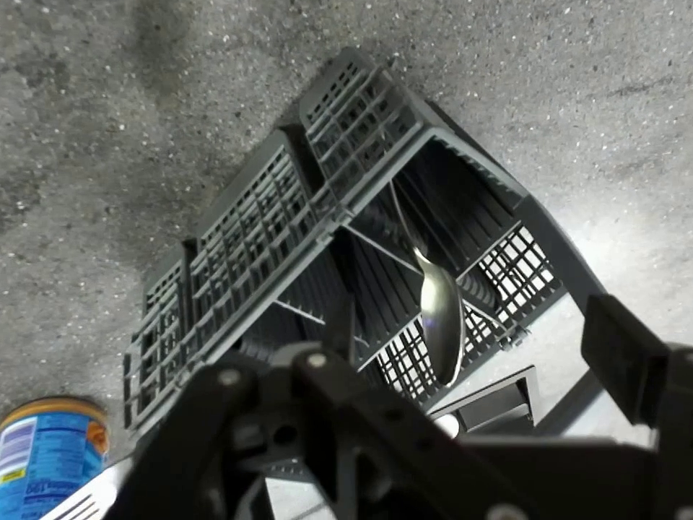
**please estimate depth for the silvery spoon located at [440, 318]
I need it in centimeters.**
24.5 centimeters

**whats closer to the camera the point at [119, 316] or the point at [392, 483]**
the point at [392, 483]

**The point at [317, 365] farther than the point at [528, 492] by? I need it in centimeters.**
3.6 centimeters

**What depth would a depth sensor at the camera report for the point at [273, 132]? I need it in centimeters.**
31.0 centimeters

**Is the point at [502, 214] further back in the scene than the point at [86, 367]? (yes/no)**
no

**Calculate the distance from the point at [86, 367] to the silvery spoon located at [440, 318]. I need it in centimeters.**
27.1 centimeters

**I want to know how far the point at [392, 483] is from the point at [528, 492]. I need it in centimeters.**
2.1 centimeters

